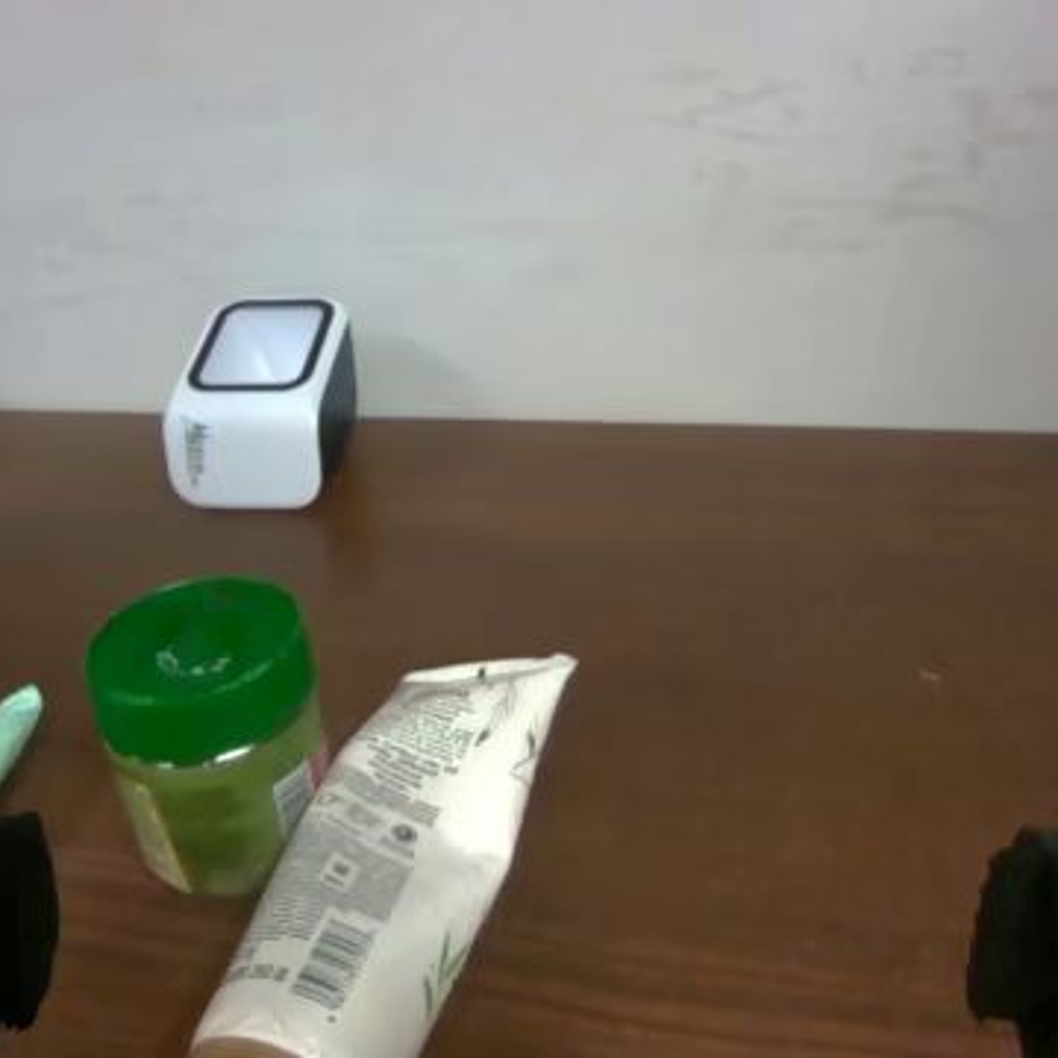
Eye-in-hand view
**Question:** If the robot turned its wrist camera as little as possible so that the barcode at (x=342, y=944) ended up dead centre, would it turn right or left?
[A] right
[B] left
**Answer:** B

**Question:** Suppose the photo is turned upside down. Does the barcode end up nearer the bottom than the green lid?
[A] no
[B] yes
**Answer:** A

